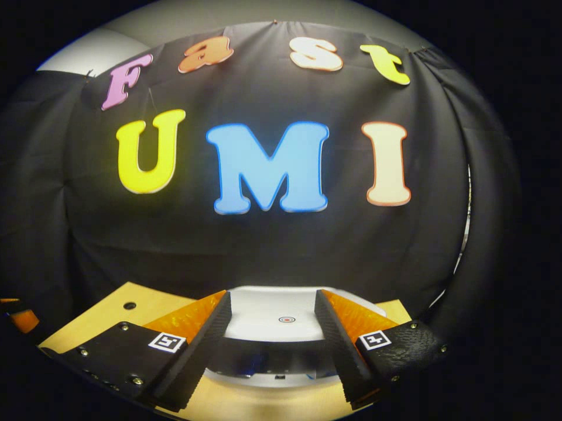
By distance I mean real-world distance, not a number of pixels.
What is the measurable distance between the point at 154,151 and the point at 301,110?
1.539 ft

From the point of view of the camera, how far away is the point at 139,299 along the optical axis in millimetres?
472

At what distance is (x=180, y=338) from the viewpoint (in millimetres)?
61

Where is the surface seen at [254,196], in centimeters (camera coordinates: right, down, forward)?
(-7.4, -4.5, 52.6)

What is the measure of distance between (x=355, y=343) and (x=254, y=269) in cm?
54.7

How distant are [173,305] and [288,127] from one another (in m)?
0.758

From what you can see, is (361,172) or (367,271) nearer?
(361,172)

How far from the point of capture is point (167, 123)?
44.4 cm

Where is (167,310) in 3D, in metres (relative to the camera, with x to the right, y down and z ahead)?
(-0.387, 0.387, 0.459)

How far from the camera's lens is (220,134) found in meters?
0.477

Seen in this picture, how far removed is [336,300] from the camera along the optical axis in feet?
0.411

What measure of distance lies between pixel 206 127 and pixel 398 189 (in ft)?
2.057

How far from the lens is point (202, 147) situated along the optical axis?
19.10 inches

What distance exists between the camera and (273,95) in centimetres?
45.4

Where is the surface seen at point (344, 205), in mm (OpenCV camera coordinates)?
(188, -17, 529)

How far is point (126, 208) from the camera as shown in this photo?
0.496m

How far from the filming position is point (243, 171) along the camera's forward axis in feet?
1.660

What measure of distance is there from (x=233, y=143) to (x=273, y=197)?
0.212m

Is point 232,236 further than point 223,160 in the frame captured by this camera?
Yes

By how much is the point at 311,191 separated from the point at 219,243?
1.093 ft
